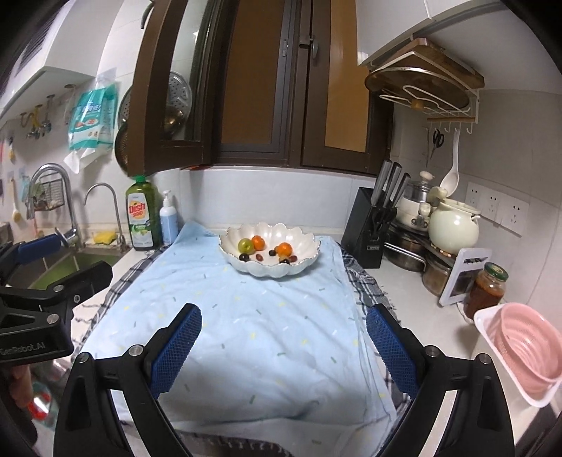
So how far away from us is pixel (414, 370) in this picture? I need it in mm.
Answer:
About 62 millimeters.
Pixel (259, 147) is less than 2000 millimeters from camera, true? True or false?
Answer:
true
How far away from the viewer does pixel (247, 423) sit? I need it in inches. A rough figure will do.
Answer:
Approximately 8 inches.
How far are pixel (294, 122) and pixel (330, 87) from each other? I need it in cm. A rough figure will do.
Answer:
Somewhere around 21 centimeters.
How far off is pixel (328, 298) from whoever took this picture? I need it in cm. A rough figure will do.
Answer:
It's roughly 47 centimeters from the lens.
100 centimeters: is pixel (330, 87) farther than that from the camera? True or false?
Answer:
false
